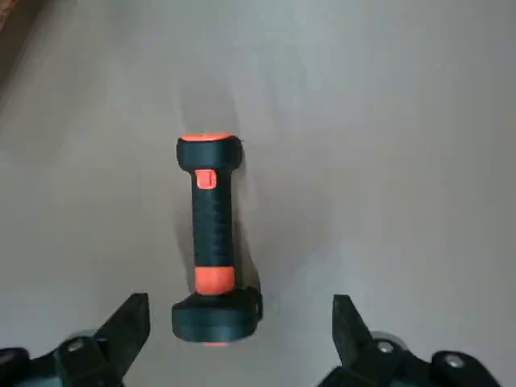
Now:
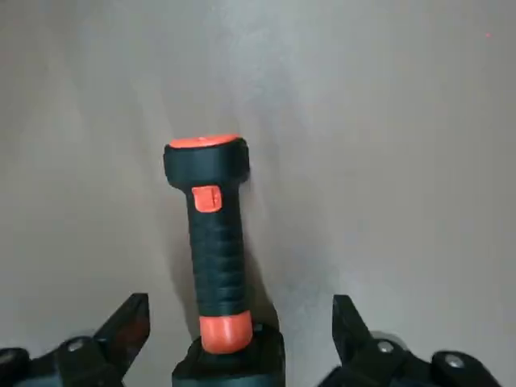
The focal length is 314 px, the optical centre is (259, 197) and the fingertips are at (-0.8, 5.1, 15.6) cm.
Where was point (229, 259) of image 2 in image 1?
[220, 225]
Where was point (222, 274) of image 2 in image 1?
[213, 235]
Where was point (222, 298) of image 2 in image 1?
[213, 253]
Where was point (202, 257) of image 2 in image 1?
[200, 222]
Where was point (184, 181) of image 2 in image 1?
[190, 165]
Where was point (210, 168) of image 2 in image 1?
[209, 156]
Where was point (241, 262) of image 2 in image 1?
[229, 228]
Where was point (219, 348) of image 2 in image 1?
[208, 290]
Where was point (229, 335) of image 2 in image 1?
[216, 281]
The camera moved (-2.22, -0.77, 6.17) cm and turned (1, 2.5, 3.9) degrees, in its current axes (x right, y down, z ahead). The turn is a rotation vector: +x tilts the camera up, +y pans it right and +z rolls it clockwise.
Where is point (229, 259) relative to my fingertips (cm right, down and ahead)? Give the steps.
Same point in image 1: (220, 225)
Lens distortion: small
With the camera's turn undone = (220, 225) rotated by (-1, -2.5, -3.9) degrees = (208, 234)
Parallax in y = 234 - 259 = -25 px
Pixels from centre = 234 - 197 = 37 px
Depth = (focal length × move down - pixels from centre × move ahead) / parallax = (314 × (-0.77) - 37 × 6.17) / (-25) = (-241.78 - 228.29) / (-25) = -470.07 / (-25) = 18.8 cm
Right of the camera = (x - centre x) × depth / focal length = (229 - 259) × 18.8 / 314 = -1.8 cm
Down from the camera = (y - centre y) × depth / focal length = (259 - 197) × 18.8 / 314 = 3.7 cm
Offset = (right, down, depth) - fingertips = (-1.8, 3.7, 18.8) - (-0.8, 5.1, 15.6) = (-1.0, -1.4, 3.2) cm
Between the fingers? no
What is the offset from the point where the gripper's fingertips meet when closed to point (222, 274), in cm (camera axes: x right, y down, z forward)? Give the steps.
Same point in image 1: (213, 235)
Lens distortion: small
With the camera's turn undone = (213, 235) rotated by (-1, -2.5, -3.9) degrees = (202, 244)
Parallax in y = 244 - 274 = -30 px
Pixels from centre = 244 - 197 = 47 px
Depth = (focal length × move down - pixels from centre × move ahead) / parallax = (314 × (-0.77) - 47 × 6.17) / (-30) = (-241.78 - 289.99) / (-30) = -531.77 / (-30) = 17.7 cm
Right of the camera = (x - centre x) × depth / focal length = (222 - 259) × 17.7 / 314 = -2.1 cm
Down from the camera = (y - centre y) × depth / focal length = (274 - 197) × 17.7 / 314 = 4.3 cm
Offset = (right, down, depth) - fingertips = (-2.1, 4.3, 17.7) - (-0.8, 5.1, 15.6) = (-1.3, -0.8, 2.1) cm
Between the fingers? no
